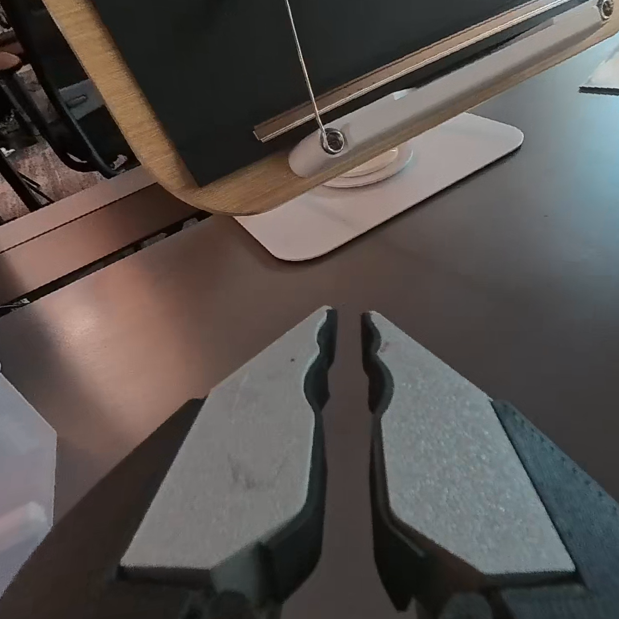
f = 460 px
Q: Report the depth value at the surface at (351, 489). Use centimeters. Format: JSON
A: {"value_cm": 18.6}
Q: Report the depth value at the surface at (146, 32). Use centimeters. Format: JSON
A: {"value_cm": 21.4}
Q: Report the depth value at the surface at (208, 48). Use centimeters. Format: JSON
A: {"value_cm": 22.2}
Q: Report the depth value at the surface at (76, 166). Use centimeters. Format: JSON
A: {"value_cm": 172.5}
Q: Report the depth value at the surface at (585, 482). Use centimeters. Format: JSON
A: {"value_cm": 7.0}
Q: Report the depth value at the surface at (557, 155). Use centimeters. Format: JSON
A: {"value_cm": 33.7}
